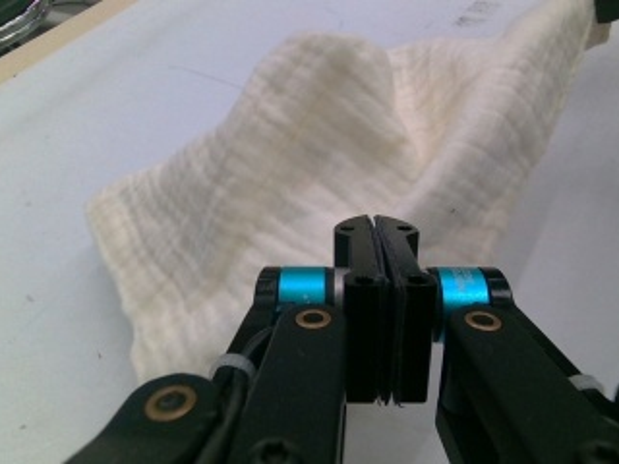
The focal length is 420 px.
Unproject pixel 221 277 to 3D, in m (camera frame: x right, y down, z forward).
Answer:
(-0.040, 0.021, 0.196)

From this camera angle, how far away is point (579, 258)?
208 mm

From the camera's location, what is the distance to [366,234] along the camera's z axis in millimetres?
102

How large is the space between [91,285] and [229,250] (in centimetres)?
8.6

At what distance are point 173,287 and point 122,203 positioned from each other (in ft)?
0.19

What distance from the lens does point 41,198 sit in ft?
0.88

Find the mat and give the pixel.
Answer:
(254, 192)

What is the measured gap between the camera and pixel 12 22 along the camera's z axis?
0.89m

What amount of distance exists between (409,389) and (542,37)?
0.15 metres

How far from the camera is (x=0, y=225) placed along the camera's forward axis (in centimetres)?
25.9

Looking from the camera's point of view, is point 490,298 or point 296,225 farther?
point 296,225

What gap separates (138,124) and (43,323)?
0.15 metres

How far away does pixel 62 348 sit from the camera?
207mm

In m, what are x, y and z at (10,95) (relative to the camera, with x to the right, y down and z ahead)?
(-0.233, -0.106, 0.338)

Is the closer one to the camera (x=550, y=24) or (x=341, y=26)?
(x=550, y=24)

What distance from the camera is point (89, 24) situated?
0.40 metres

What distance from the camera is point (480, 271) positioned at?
84 mm

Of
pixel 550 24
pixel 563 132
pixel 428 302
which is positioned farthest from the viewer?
pixel 563 132

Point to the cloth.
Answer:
[308, 153]
